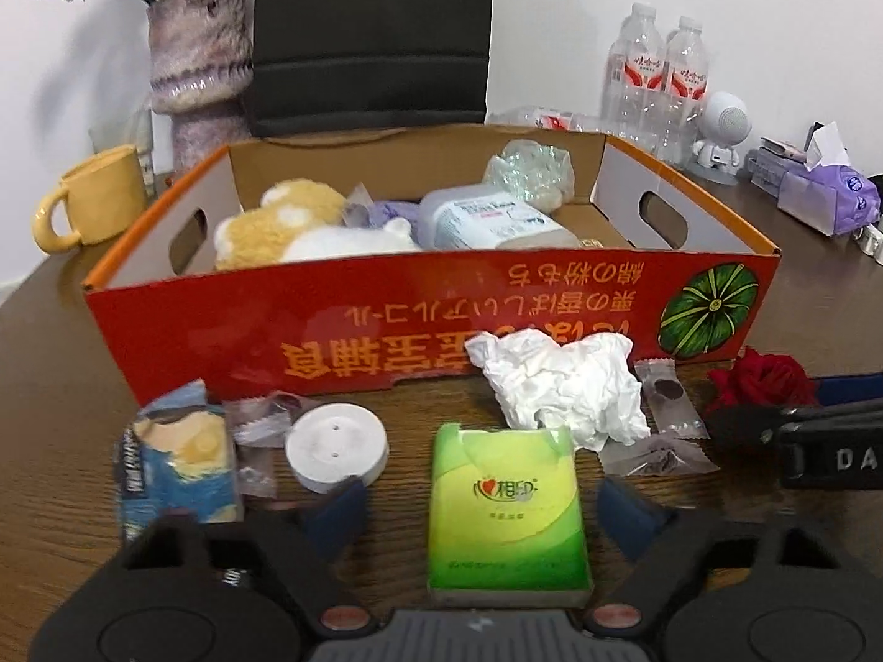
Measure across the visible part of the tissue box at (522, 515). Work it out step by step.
Physical span ≈ 4.9 cm
Opposite edges: (430, 514), (581, 516)
Span in the image = √((581 - 430)² + (516 - 514)²) = 151 px
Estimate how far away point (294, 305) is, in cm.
16.7
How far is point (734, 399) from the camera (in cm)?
19.0
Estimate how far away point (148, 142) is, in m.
0.398
